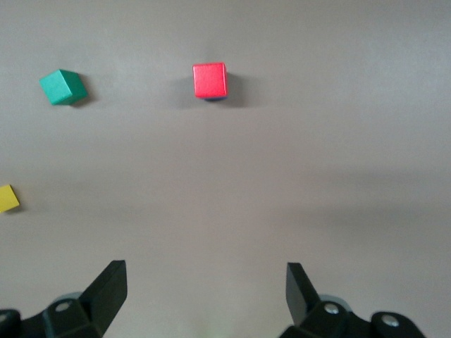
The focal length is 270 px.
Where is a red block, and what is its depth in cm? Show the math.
Position in the image: (209, 79)
Opposite edges: (209, 62), (211, 99)
Size in the image = √((211 - 209)² + (99 - 62)²) = 37 px
True size ≈ 5.6 cm
Distance = focal length × true size / size in the image = 270 × 5.6 / 37 = 40.9 cm
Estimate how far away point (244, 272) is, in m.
0.60
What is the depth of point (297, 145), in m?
0.53
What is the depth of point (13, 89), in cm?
55.4
